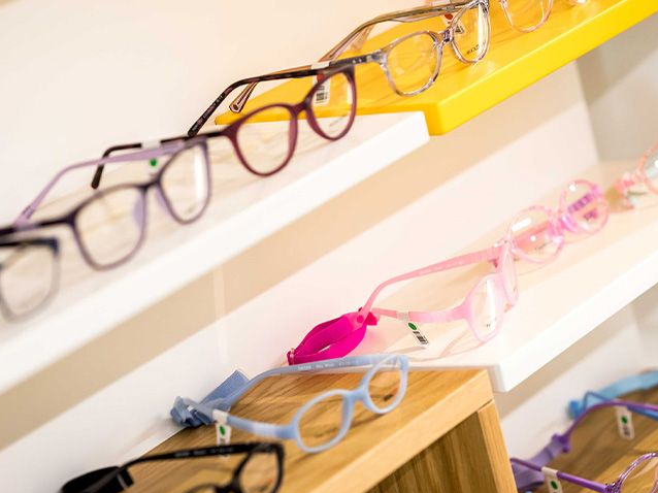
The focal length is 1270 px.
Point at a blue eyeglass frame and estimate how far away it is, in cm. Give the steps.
Location: (293, 425)
Opposite edges: (179, 421), (406, 375)
Span in the image = √((406 − 179)² + (421 − 375)²) = 232 px
Real span ≈ 14.0 cm
Depth = focal length × real span / span in the image = 1270 × 14.0 / 232 = 76.6 cm
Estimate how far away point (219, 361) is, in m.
0.916
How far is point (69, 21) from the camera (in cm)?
83.9
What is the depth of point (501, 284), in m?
0.863
